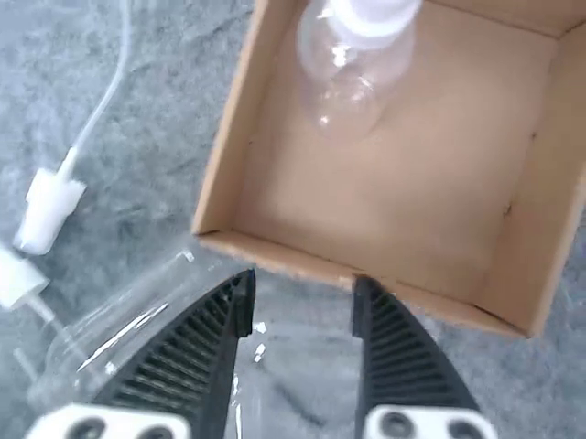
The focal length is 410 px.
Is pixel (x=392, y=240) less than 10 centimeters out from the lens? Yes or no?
No.
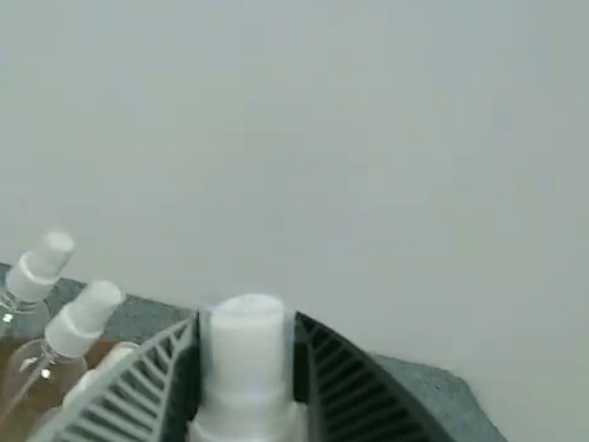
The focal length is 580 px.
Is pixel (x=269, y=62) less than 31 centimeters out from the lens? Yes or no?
No.
